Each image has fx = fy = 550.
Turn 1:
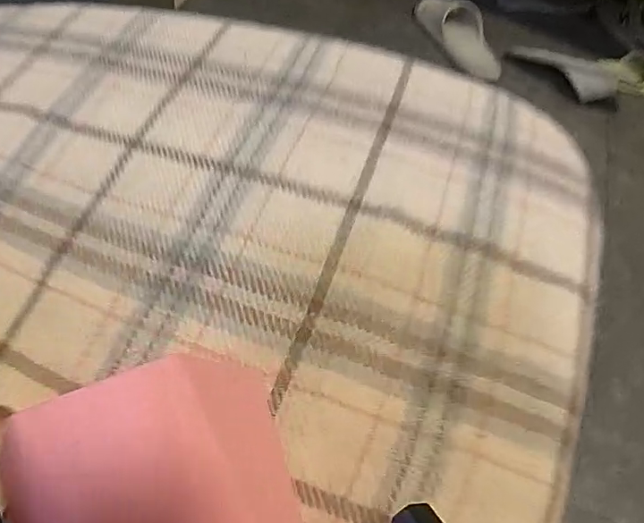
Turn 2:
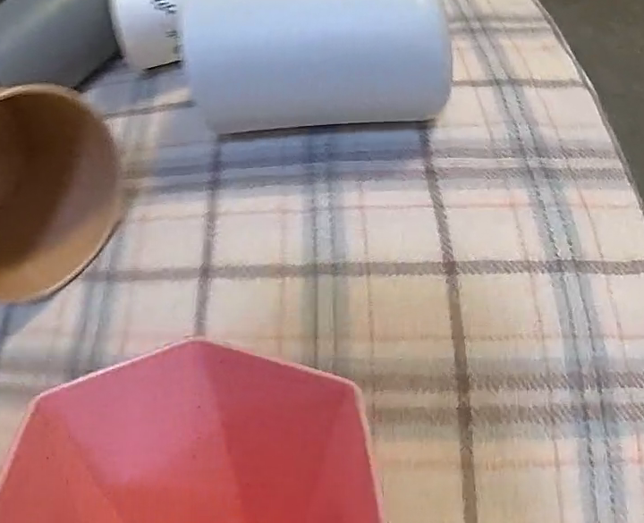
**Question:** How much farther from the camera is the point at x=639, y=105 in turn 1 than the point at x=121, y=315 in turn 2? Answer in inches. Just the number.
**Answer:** 35.0

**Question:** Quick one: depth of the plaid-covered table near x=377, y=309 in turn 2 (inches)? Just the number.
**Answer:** 7.7

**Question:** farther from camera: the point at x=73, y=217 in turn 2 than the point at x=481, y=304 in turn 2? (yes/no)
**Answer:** yes

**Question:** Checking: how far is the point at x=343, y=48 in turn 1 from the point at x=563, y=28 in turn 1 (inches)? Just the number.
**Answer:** 49.2

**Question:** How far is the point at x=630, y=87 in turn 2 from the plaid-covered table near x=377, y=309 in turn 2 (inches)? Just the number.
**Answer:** 42.4

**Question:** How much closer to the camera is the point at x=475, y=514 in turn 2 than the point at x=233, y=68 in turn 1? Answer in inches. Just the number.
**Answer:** 3.7

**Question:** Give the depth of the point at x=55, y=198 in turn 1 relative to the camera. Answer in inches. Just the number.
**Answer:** 7.9

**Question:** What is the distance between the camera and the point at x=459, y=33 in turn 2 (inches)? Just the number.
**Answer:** 11.0

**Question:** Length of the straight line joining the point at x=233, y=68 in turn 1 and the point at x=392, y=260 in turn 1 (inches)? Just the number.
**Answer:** 4.8

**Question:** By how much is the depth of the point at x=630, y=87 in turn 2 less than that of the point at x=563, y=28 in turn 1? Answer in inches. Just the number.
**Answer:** 9.7

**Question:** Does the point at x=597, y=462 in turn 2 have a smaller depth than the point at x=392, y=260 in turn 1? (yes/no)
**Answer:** yes

